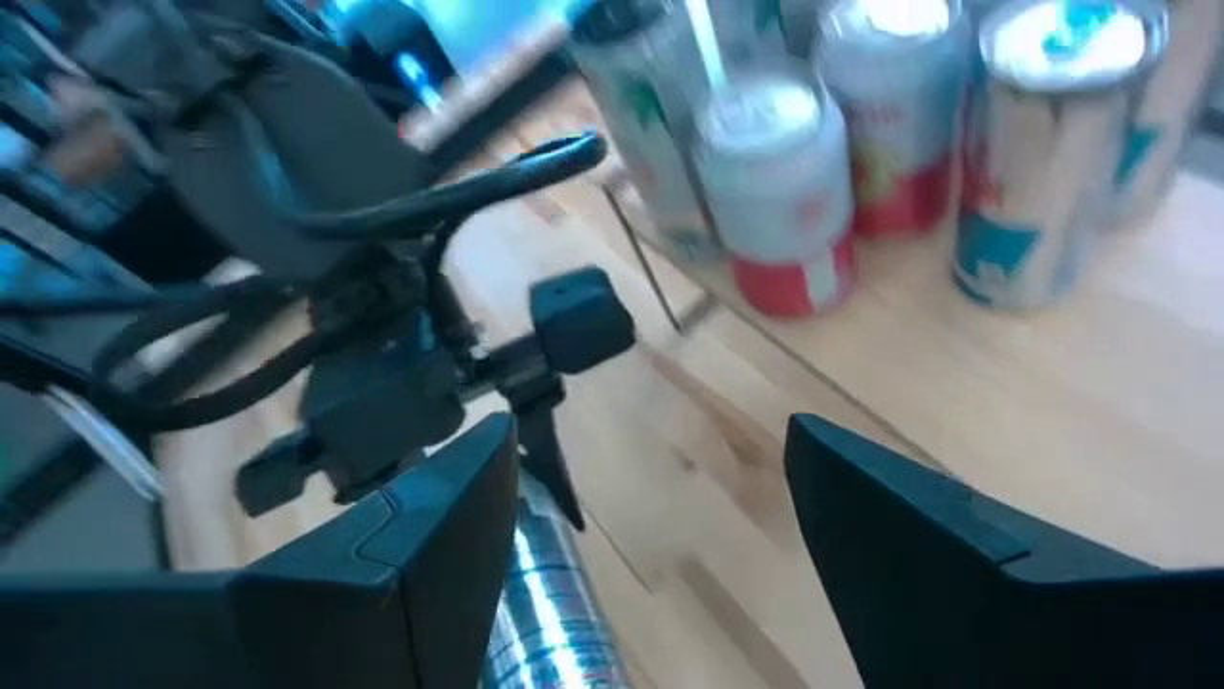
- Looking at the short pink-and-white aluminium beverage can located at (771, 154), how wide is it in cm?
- 6.2 cm
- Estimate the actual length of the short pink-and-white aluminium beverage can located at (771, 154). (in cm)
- 12.1 cm
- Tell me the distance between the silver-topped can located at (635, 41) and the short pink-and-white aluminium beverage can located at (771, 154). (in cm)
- 7.6 cm
